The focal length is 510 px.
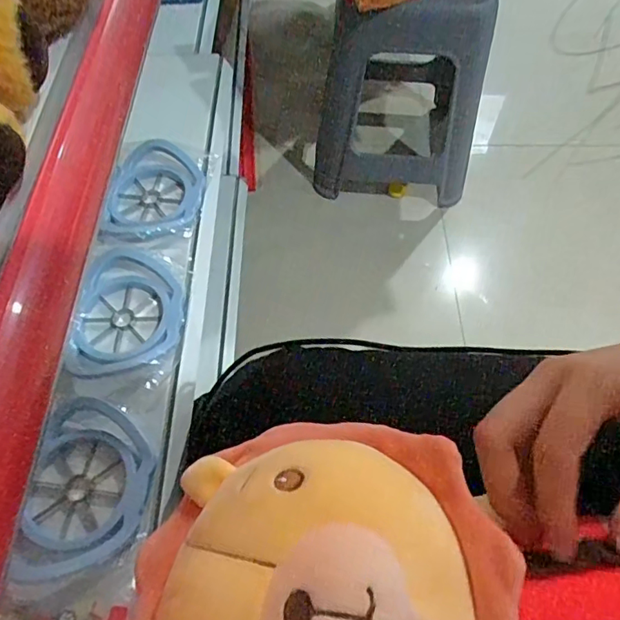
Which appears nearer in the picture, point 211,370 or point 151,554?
point 151,554

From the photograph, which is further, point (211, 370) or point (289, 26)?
point (289, 26)

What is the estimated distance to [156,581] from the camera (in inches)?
8.82

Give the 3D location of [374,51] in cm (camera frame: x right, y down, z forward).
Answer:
(15.4, -62.2, 123.5)

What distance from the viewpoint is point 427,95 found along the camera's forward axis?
1521 mm

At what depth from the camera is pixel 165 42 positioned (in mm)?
912

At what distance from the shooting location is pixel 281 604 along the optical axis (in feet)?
0.55

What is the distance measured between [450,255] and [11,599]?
104.7 cm

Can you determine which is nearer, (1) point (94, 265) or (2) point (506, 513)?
(2) point (506, 513)

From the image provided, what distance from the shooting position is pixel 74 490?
0.51 m

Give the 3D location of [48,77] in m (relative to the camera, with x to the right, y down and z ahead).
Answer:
(-0.155, -0.137, 0.303)

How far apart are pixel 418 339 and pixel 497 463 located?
936mm

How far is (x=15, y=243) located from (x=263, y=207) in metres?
1.04

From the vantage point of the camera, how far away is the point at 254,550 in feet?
0.62

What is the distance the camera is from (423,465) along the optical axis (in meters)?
0.23

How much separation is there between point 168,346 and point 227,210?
2.100 feet

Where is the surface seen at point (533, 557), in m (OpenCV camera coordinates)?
(0.093, 0.103, 0.213)

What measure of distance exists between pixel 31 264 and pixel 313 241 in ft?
3.42

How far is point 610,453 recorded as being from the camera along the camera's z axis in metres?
0.23

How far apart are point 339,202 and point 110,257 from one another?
74.5 centimetres

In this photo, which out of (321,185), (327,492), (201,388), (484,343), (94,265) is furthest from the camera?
(321,185)

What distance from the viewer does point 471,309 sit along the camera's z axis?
1113 millimetres

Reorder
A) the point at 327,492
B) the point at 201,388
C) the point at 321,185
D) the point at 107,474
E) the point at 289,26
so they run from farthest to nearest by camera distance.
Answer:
the point at 289,26 > the point at 321,185 > the point at 201,388 > the point at 107,474 > the point at 327,492
